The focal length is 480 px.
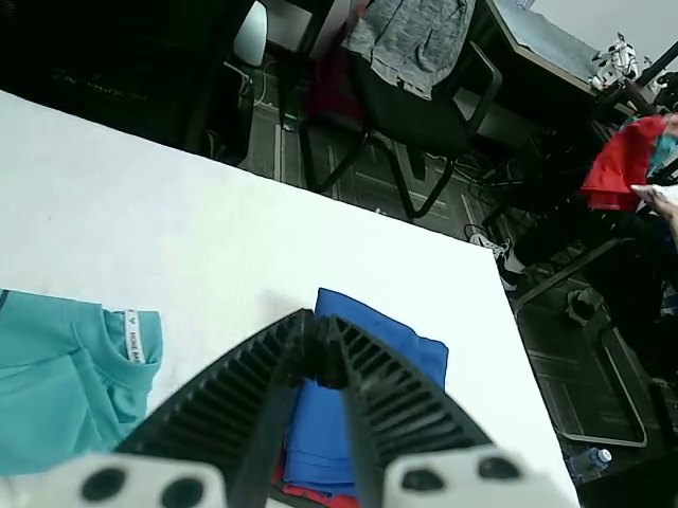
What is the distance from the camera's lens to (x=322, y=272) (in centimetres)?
54.8

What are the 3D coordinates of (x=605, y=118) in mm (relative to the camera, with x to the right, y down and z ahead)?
(1041, -557, 1953)

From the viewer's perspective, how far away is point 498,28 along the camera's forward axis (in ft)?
6.080

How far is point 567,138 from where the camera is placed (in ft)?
6.771

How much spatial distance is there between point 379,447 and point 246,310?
0.404 m

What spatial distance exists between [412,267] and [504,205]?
171.3cm

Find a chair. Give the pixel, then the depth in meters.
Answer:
[413,119], 1.642 meters

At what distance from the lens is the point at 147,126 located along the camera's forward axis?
0.838 meters

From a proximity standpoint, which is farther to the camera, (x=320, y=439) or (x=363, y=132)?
(x=363, y=132)

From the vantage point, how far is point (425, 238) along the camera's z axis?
0.672 m

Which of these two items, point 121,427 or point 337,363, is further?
point 121,427

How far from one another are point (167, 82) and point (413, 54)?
4.032 feet

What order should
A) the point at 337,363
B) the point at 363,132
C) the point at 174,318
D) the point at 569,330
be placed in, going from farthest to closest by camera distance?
the point at 569,330 > the point at 363,132 > the point at 174,318 > the point at 337,363

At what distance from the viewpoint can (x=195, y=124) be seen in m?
0.859

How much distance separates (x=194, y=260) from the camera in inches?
18.89

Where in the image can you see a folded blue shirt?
(387, 338)

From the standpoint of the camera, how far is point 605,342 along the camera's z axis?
2130 mm

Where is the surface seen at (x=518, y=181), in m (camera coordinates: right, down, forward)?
(0.792, -0.344, 2.247)

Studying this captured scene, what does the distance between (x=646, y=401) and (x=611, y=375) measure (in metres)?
0.184
